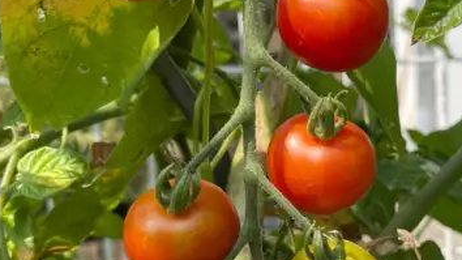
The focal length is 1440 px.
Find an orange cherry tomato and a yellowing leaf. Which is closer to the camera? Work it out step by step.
Orange cherry tomato: at (180, 237), depth ≈ 32.4 cm
Yellowing leaf: at (68, 16), depth ≈ 36.2 cm
Comparison: 32.4 < 36.2
Closer to the camera: orange cherry tomato
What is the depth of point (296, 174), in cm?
33.3
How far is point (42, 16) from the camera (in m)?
0.36
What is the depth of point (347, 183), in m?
0.33
